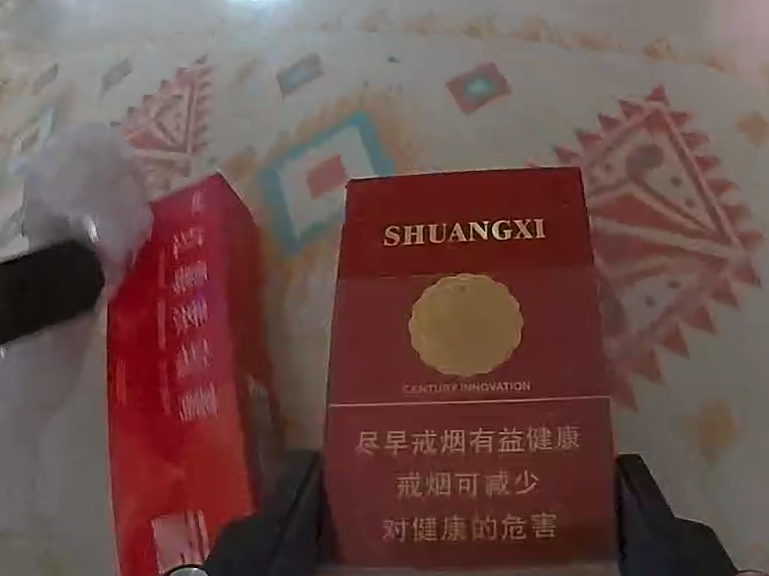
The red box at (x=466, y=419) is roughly 4.9 cm across.
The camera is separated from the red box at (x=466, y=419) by 10.1 cm.
